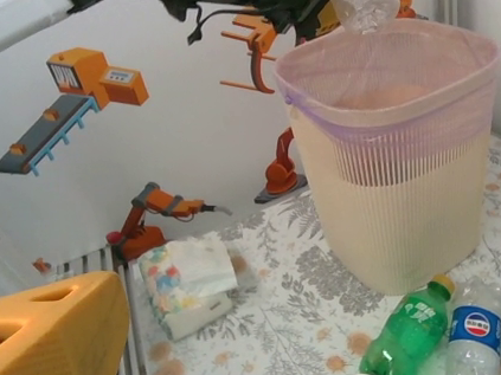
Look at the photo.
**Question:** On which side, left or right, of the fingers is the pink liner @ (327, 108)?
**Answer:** right

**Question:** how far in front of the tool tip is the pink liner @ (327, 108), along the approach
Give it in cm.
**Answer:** 37.6 centimeters

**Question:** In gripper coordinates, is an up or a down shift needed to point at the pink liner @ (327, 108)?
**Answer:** down

